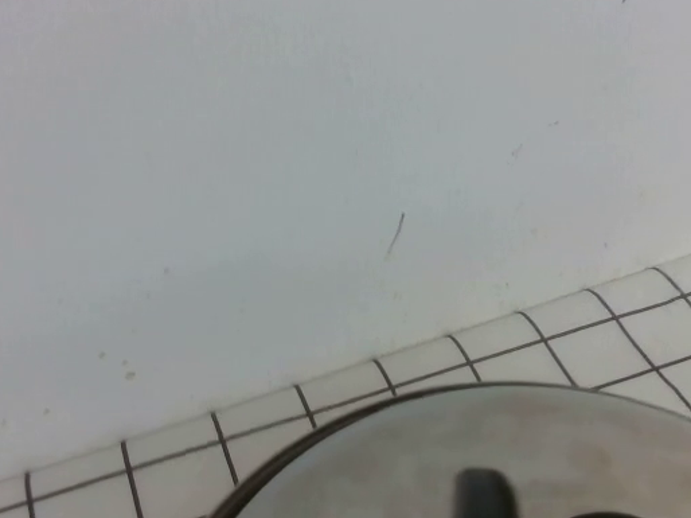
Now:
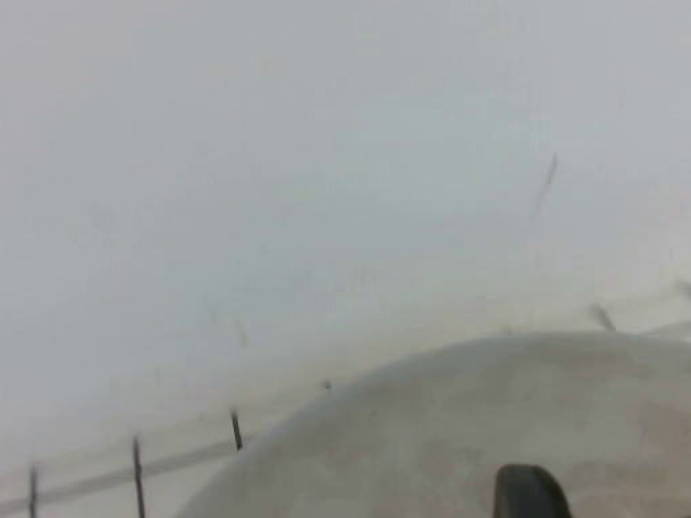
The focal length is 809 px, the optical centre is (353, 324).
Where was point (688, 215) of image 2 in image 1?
[518, 254]
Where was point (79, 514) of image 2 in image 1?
out of view
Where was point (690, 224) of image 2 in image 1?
[520, 261]
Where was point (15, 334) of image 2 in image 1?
out of view
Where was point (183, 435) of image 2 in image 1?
[71, 468]
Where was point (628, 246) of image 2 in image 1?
[470, 281]
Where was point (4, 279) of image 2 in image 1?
out of view
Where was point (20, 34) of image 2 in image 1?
out of view
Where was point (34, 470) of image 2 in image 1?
out of view
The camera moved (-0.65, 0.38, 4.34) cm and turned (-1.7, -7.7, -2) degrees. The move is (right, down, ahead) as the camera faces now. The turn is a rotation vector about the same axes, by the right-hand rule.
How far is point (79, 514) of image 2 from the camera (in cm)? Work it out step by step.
In image 1: out of view, so can't triangulate
Depth ≈ 41.4 cm
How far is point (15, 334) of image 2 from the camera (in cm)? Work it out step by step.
In image 1: out of view, so can't triangulate
Depth ≈ 34.6 cm
